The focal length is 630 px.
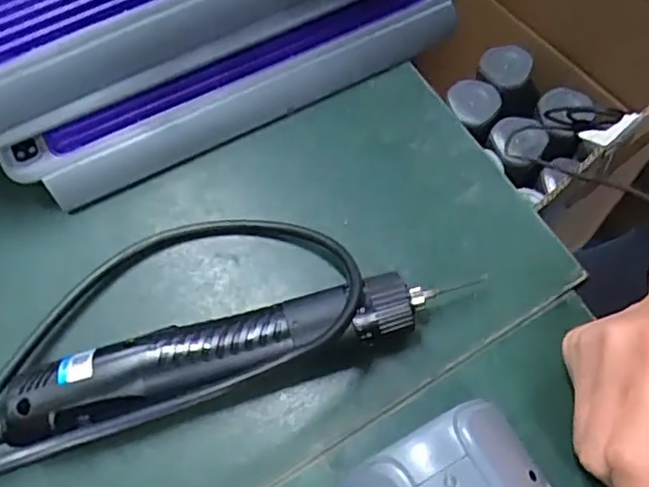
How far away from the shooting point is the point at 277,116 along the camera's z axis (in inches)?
15.72

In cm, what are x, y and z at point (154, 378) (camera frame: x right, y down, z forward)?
(-8.0, 6.4, 30.5)

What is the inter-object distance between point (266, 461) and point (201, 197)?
0.159m

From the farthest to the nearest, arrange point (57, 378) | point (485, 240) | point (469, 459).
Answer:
point (485, 240)
point (57, 378)
point (469, 459)

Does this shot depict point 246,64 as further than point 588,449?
Yes

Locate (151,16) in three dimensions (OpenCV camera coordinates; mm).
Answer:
(-90, -119, 340)

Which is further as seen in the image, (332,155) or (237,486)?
(332,155)

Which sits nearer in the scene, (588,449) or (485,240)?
(588,449)

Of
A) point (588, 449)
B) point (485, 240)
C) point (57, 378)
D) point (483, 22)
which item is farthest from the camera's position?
point (483, 22)

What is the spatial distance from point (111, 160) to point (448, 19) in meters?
0.237

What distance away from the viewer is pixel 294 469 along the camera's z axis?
311 millimetres

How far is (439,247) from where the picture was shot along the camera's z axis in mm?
361

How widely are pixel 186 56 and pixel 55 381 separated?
0.189m

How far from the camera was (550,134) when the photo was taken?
858 millimetres

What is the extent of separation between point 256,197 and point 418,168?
100mm

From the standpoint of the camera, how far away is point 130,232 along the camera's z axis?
1.238ft

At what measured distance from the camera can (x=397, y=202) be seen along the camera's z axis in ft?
1.232

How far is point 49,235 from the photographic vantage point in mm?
377

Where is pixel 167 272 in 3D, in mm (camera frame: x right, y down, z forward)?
(-89, 17, 365)

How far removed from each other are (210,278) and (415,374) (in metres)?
0.128

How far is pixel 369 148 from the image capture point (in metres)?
0.393

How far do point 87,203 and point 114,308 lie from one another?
0.071 meters

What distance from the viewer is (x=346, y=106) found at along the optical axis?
40.6 cm
